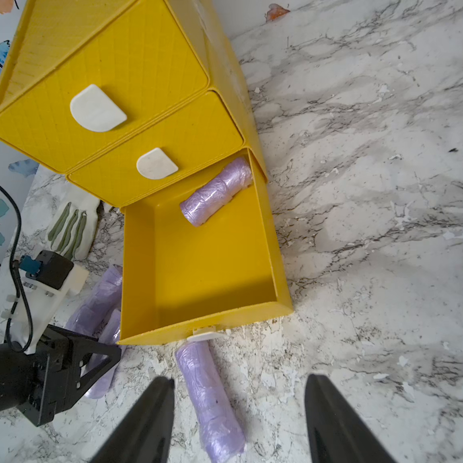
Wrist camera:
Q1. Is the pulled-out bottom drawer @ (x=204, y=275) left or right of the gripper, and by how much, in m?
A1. 0.037 m left or so.

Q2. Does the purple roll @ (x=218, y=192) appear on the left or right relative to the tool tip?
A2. left

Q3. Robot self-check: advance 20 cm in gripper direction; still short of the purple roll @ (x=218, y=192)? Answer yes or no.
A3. yes

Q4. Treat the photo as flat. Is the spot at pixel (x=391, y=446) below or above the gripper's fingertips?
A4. In the photo, the spot at pixel (x=391, y=446) is below the gripper's fingertips.

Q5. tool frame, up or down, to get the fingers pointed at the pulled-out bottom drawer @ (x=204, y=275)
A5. It's down in the gripper's frame.

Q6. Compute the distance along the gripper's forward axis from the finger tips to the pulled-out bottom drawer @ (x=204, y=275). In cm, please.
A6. Roughly 22.3 cm ahead of the tips.

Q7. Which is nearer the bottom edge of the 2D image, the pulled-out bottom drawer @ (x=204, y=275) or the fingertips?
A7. The fingertips are closer to the bottom edge than the pulled-out bottom drawer @ (x=204, y=275).

